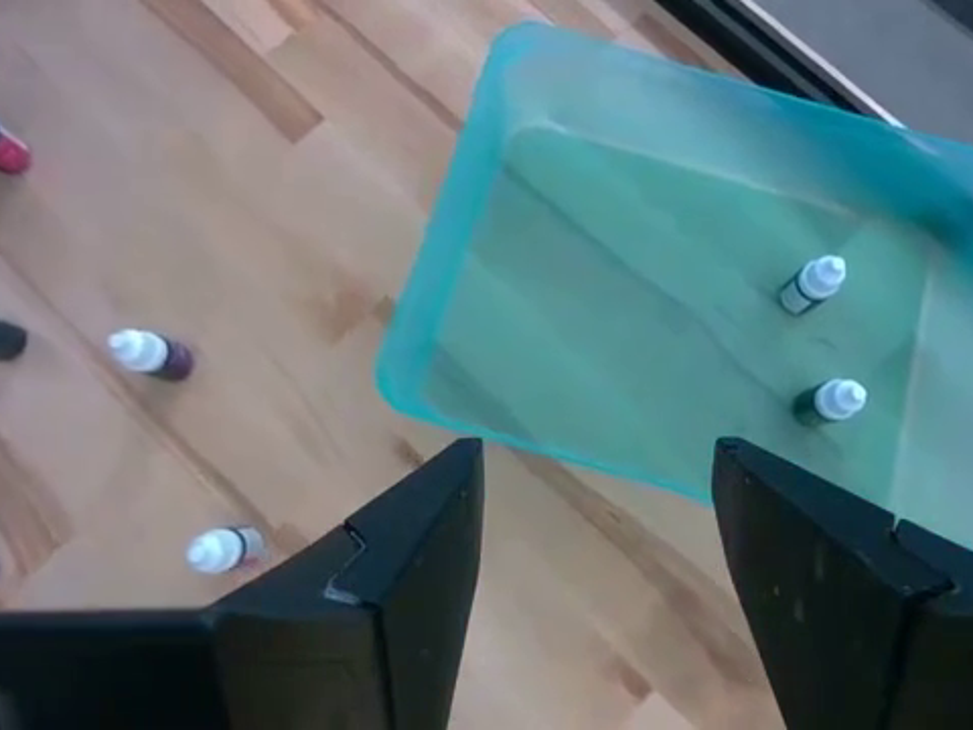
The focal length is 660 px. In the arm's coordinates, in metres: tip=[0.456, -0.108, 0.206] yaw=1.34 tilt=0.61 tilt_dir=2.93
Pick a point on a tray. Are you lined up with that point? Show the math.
Tray: pixel (511, 366)
Where the gripper would land if lowered straight down: (580, 510)
Offset right in the image ≈ -0.034 m
Offset up in the image ≈ 0.070 m
Image right, in the arm's axes = (cos(yaw), sin(yaw)) = (cos(1.34), sin(1.34)) = (0.229, 0.973)
Image up, in the arm's axes = (-sin(yaw), cos(yaw)) = (-0.973, 0.229)
Move = offset right × image right + offset up × image up = -0.034 × (0.229, 0.973) + 0.070 × (-0.973, 0.229) = (-0.076, -0.017) m
Target = tip + move = (0.456, -0.108) + (-0.076, -0.017) = (0.380, -0.125) m
Distance to move = √((-0.076)² + (-0.017)²) = 0.078 m
Lined up (within 0.02 m)? 0.078 ≥ 0.02, so no
